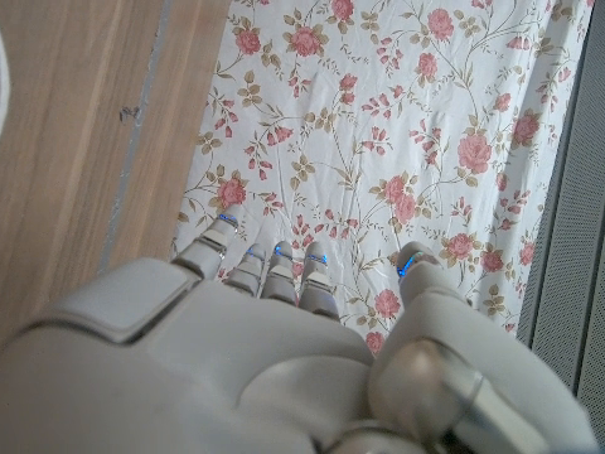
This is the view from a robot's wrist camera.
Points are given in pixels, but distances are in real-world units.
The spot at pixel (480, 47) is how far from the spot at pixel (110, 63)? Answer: The distance is about 770 millimetres.
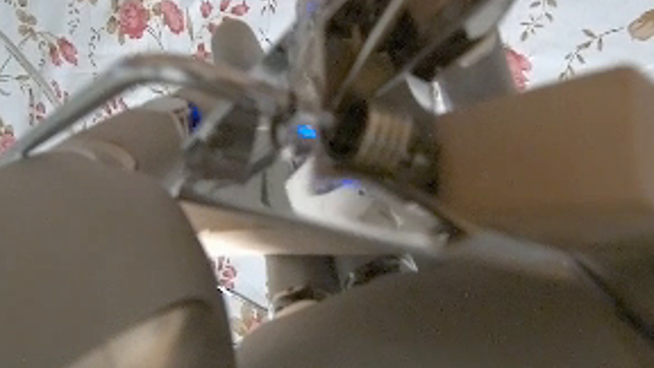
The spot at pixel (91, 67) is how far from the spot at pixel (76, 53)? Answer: The distance is about 34 millimetres.
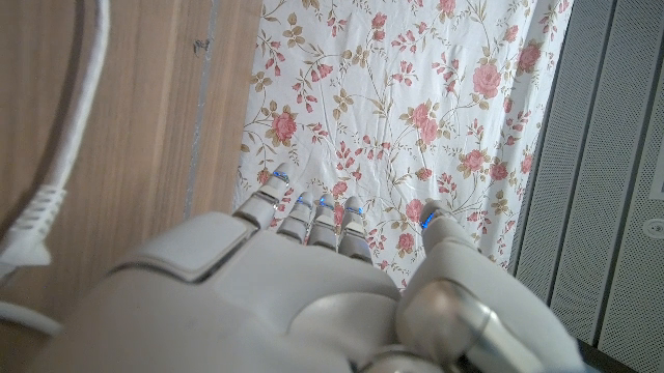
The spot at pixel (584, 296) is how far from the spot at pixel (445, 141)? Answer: The distance is about 1143 millimetres.
